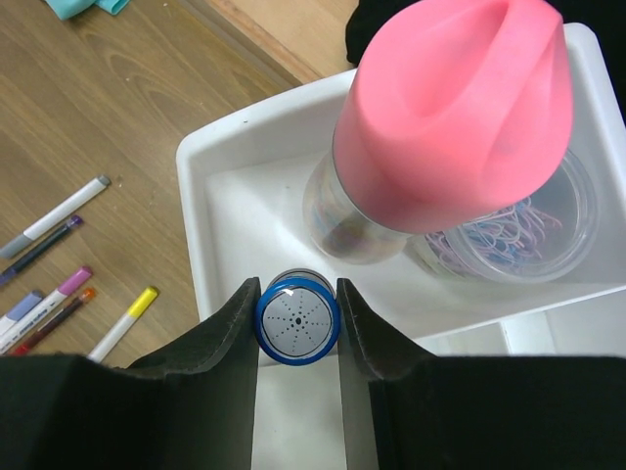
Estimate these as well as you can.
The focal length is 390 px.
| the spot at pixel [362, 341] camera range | 86 millimeters |
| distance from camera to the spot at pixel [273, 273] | 183 millimeters |
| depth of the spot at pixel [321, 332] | 93 millimeters |
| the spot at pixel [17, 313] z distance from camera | 359 millimeters |
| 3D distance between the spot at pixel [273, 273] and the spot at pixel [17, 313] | 321 millimeters |
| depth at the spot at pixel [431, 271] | 183 millimeters |
